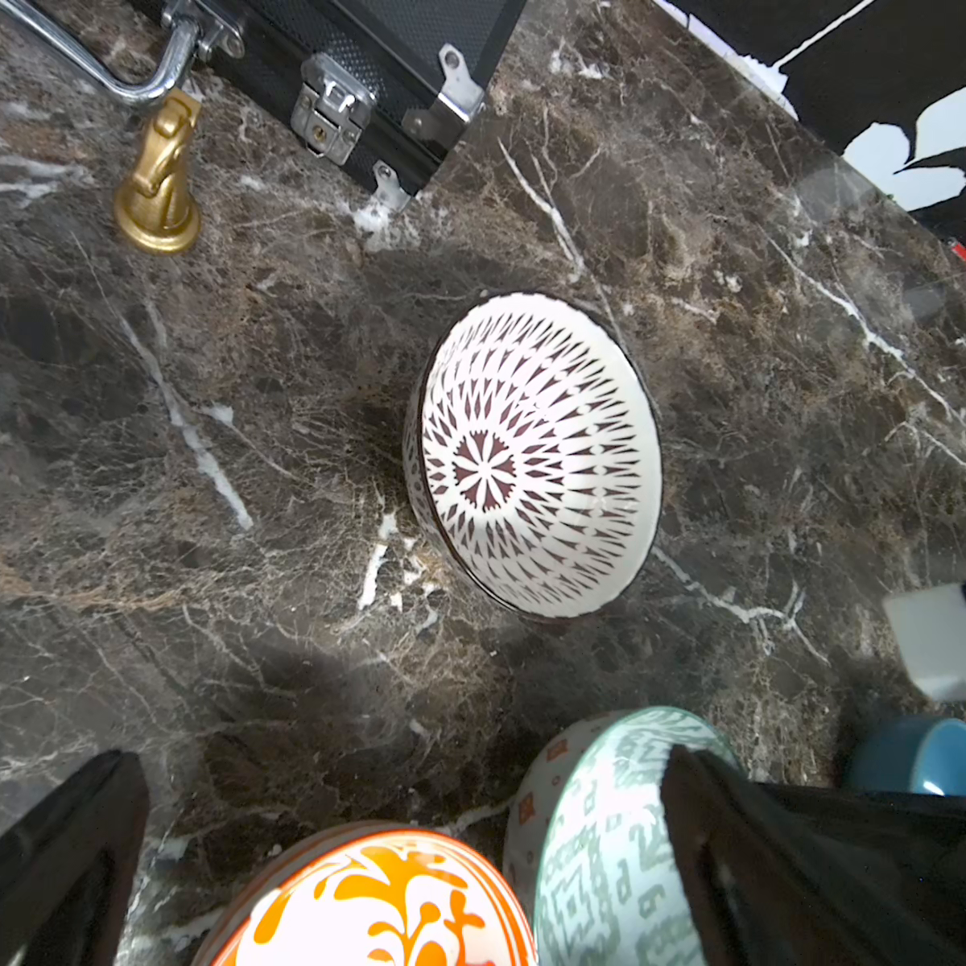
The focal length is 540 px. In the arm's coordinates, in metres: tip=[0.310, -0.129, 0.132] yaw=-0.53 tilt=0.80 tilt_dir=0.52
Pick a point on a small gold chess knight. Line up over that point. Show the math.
Small gold chess knight: pixel (156, 209)
Spot straight below the gripper: (256, 680)
Gap right in the picture ~ -0.047 m
Gap up in the picture ~ 0.145 m
Picture right, in the arm's axes = (cos(yaw), sin(yaw)) = (cos(-0.53), sin(-0.53)) = (0.863, -0.506)
Picture up, in the arm's axes = (-sin(yaw), cos(yaw)) = (0.506, 0.863)
Move = gap right * picture right + gap up * picture up = -0.047 * (0.863, -0.506) + 0.145 * (0.506, 0.863) = (0.033, 0.149) m
Goal = tip + move = (0.310, -0.129) + (0.033, 0.149) = (0.343, 0.020) m
Distance to move = sqrt(0.033**2 + 0.149**2) = 0.153 m
Lined up already (within 0.02 m)? 0.153 >= 0.02, so no
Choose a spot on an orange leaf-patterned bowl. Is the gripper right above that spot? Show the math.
Orange leaf-patterned bowl: pixel (387, 893)
Spot straight below the gripper: (256, 680)
Gap right in the picture ~ 0.030 m
Gap up in the picture ~ -0.051 m
Picture right, in the arm's axes = (cos(yaw), sin(yaw)) = (cos(-0.53), sin(-0.53)) = (0.863, -0.506)
Picture up, in the arm's axes = (-sin(yaw), cos(yaw)) = (0.506, 0.863)
Move = gap right * picture right + gap up * picture up = 0.030 * (0.863, -0.506) + (-0.051) * (0.506, 0.863) = (0.000, -0.059) m
Goal = tip + move = (0.310, -0.129) + (0.000, -0.059) = (0.310, -0.188) m
Distance to move = sqrt(0.000**2 + (-0.059)**2) = 0.059 m
Lined up (within 0.02 m)? 0.059 >= 0.02, so no
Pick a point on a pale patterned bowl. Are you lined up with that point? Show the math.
Pale patterned bowl: pixel (532, 434)
Spot straight below the gripper: (256, 680)
Gap right in the picture ~ 0.102 m
Gap up in the picture ~ 0.090 m
Picture right, in the arm's axes = (cos(yaw), sin(yaw)) = (cos(-0.53), sin(-0.53)) = (0.863, -0.506)
Picture up, in the arm's axes = (-sin(yaw), cos(yaw)) = (0.506, 0.863)
Move = gap right * picture right + gap up * picture up = 0.102 * (0.863, -0.506) + 0.090 * (0.506, 0.863) = (0.134, 0.026) m
Goal = tip + move = (0.310, -0.129) + (0.134, 0.026) = (0.444, -0.103) m
Distance to move = sqrt(0.134**2 + 0.026**2) = 0.136 m
Lined up (within 0.02 m)? 0.136 >= 0.02, so no
